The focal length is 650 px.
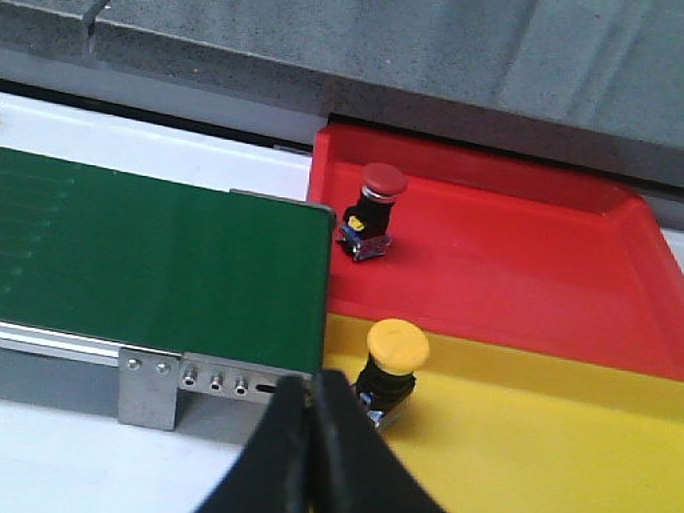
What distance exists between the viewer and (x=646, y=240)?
24.13 inches

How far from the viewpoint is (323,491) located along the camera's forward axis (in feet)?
0.288

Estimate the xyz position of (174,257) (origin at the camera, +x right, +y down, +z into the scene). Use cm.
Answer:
(-10.4, 0.1, 40.3)

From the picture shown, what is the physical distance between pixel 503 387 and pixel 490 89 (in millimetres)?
290

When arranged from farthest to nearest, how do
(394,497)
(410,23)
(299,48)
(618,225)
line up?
(410,23) → (618,225) → (299,48) → (394,497)

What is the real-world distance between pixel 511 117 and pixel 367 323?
0.859ft

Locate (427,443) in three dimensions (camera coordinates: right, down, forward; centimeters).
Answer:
(5.4, 11.9, 42.7)

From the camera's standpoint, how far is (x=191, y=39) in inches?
22.41

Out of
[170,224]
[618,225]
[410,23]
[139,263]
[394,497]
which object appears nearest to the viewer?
[394,497]

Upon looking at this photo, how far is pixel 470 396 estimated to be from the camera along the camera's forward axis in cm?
46.2

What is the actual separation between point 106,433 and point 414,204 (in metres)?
0.349

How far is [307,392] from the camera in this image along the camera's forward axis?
0.104m

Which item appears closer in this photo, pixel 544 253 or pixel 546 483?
pixel 546 483

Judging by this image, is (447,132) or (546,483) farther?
(447,132)

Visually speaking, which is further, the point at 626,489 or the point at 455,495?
the point at 626,489

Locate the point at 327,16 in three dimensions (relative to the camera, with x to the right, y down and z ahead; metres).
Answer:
(-0.015, -0.246, 0.672)

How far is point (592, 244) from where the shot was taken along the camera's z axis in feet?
2.071

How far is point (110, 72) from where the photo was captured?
59.9 centimetres

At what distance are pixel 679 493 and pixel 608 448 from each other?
0.159ft

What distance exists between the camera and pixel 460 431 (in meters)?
0.439

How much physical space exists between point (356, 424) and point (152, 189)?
38.2cm

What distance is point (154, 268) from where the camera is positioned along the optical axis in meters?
0.393

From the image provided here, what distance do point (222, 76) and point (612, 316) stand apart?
15.54 inches
